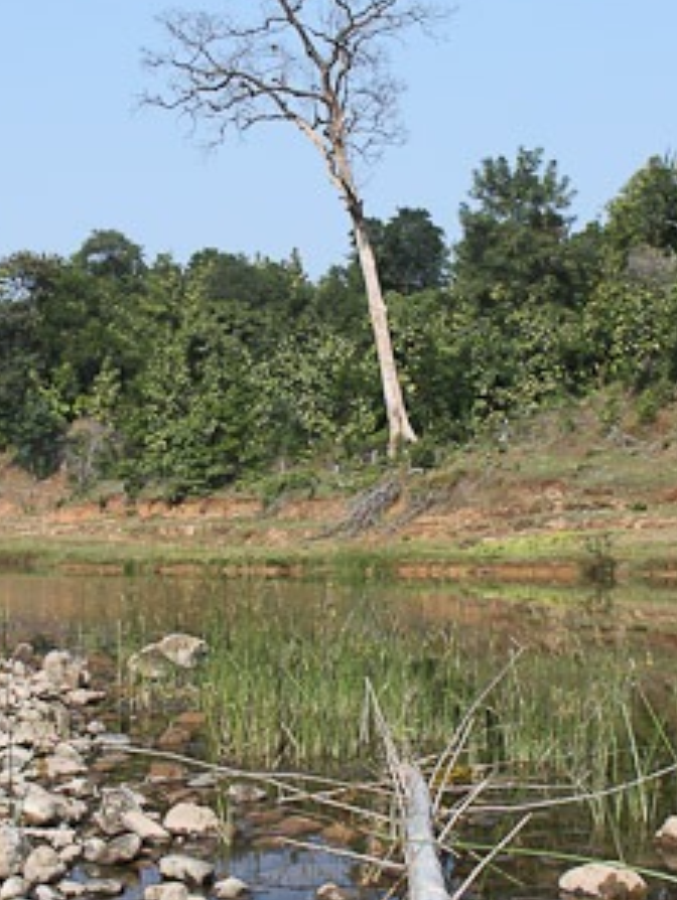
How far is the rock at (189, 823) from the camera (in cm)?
837.5
